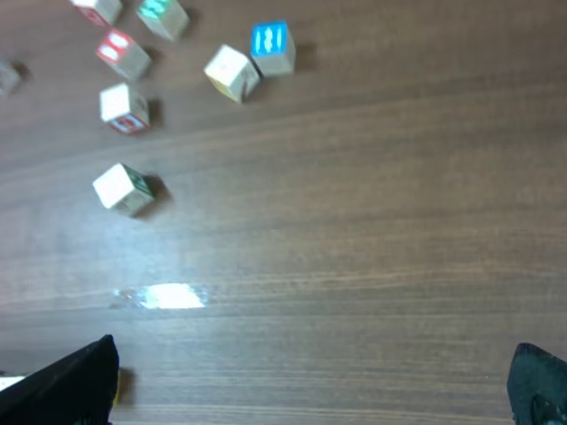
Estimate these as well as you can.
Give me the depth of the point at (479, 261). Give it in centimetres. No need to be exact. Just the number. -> 28
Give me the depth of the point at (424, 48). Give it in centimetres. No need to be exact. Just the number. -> 34
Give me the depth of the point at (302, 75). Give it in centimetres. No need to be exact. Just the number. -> 37
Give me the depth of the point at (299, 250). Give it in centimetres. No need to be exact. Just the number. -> 32
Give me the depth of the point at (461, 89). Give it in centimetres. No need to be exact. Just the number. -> 32
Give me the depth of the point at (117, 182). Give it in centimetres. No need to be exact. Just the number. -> 36
